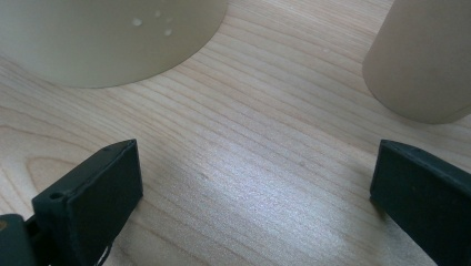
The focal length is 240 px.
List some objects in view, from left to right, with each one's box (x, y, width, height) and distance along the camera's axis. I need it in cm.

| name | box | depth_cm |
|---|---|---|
| beige cup | [0, 0, 227, 88] | 9.4 |
| beige cup | [363, 0, 108, 124] | 9.1 |

